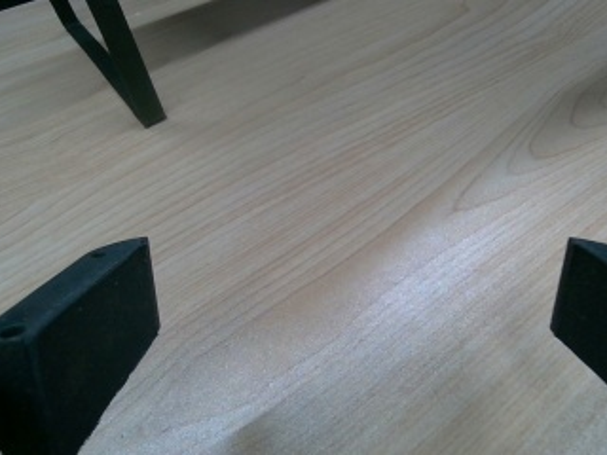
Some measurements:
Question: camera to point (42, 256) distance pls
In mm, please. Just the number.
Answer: 210

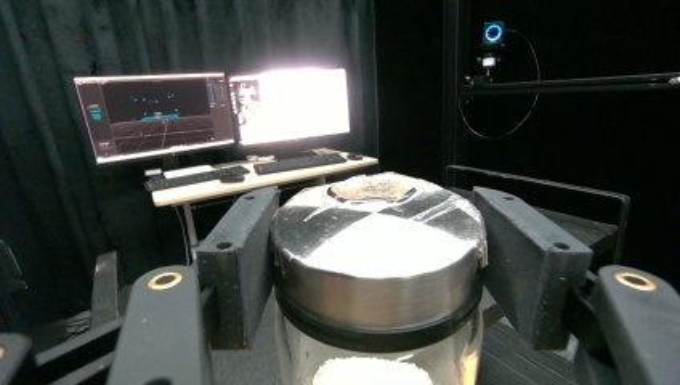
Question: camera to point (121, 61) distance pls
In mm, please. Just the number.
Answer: 1728

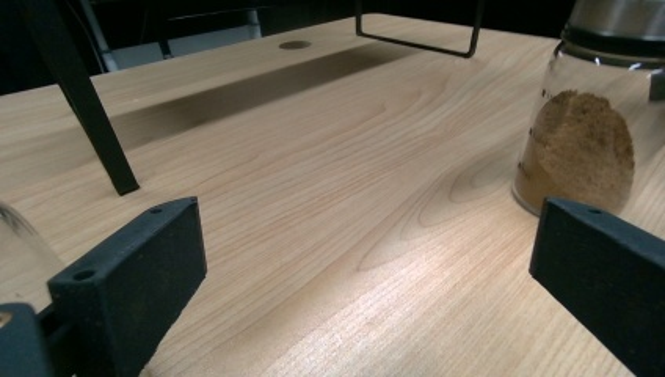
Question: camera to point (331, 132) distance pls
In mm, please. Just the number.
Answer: 297

